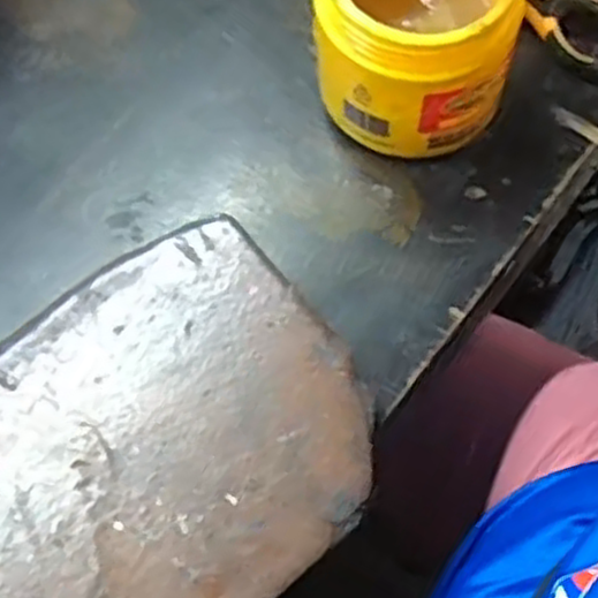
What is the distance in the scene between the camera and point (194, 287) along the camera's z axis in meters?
0.42

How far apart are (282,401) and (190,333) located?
55 millimetres

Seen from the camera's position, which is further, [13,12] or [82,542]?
[13,12]

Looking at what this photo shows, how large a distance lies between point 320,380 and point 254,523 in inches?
2.85

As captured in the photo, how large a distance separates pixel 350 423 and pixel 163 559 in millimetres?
102

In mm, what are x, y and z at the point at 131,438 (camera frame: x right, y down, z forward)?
(-75, 64, 389)

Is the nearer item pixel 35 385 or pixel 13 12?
pixel 35 385

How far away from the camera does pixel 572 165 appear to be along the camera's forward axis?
0.46m

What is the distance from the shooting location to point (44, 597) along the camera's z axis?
0.36m

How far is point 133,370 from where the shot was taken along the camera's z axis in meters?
0.40

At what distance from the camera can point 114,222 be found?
0.46 m

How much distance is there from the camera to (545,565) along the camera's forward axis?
383mm

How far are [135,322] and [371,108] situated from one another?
151mm

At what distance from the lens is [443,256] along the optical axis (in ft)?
1.45

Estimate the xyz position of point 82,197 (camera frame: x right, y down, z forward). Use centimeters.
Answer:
(-11.0, -4.9, 46.8)

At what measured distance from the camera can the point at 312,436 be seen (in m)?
0.38

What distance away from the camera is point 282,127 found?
478 millimetres

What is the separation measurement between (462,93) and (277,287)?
4.88 inches

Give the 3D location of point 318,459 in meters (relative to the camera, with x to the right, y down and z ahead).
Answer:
(0.009, 0.072, 0.380)

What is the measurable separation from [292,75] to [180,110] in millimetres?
62
